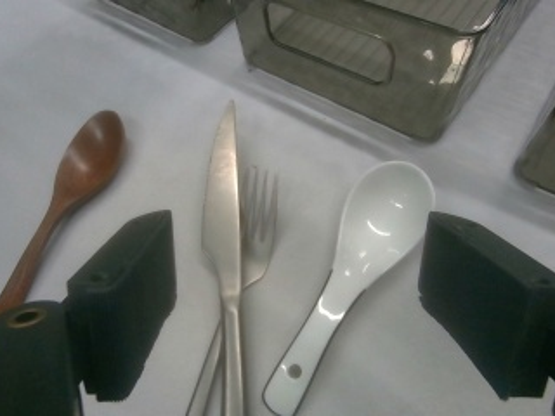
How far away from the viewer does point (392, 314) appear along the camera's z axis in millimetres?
185

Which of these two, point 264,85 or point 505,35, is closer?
point 505,35

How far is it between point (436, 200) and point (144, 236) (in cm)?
17.3

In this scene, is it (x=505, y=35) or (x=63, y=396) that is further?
(x=505, y=35)

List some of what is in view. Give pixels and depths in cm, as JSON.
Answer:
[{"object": "brown wooden spoon", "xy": [71, 193], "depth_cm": 22.8}, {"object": "fork", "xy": [259, 215], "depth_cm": 21.8}, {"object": "white ceramic spoon", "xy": [365, 252], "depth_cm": 20.1}, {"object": "steel knife", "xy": [222, 227], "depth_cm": 20.0}]

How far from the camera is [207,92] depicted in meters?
0.271

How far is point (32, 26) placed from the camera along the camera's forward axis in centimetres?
33.8

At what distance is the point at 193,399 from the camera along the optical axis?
174 mm

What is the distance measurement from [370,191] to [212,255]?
91 mm

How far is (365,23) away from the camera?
0.604 feet

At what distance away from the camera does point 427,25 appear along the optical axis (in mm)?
165

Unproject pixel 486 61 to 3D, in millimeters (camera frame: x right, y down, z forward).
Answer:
(119, -84, 218)

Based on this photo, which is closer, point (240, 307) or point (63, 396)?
point (63, 396)

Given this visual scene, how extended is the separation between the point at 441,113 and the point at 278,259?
0.388 feet

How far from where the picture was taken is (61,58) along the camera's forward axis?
1.021ft

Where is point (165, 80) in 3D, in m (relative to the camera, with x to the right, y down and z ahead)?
(-0.085, -0.097, 0.283)

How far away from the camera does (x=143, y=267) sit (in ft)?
0.248

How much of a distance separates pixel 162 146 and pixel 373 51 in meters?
0.145
